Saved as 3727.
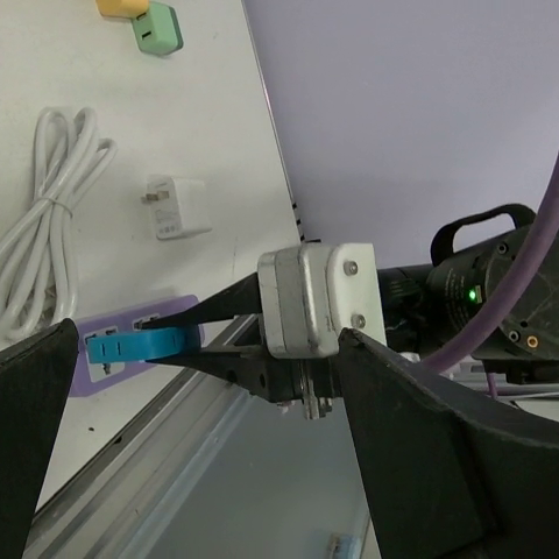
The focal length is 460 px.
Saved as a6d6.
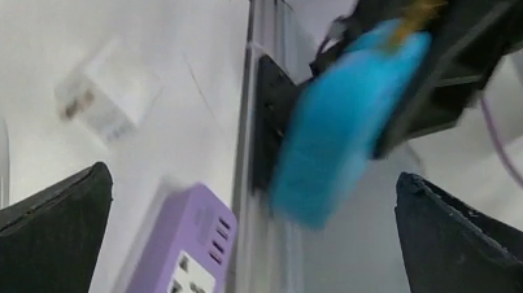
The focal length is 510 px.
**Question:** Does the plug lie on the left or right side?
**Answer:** right

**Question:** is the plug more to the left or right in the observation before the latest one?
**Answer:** left

